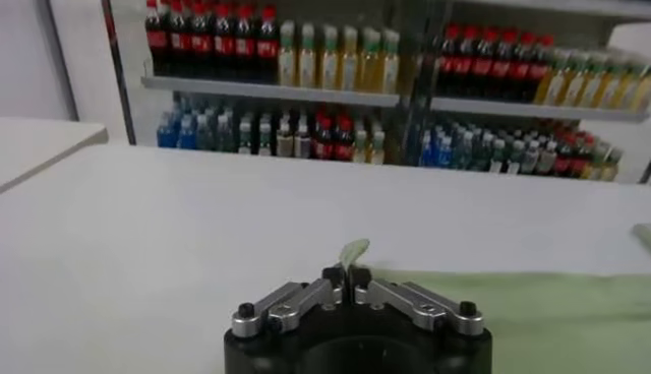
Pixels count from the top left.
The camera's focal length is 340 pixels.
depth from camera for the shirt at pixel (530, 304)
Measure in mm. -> 250
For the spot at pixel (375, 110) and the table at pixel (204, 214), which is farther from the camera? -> spot at pixel (375, 110)
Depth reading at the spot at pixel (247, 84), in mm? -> 1141
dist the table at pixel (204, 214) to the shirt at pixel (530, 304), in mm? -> 280
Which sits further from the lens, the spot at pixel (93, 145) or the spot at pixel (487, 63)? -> spot at pixel (487, 63)
